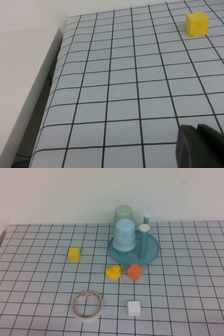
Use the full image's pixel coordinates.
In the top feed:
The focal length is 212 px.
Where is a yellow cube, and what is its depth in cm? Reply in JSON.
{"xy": [196, 24], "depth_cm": 42.7}
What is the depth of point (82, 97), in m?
0.346
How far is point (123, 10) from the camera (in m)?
0.609
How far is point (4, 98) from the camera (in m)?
0.405
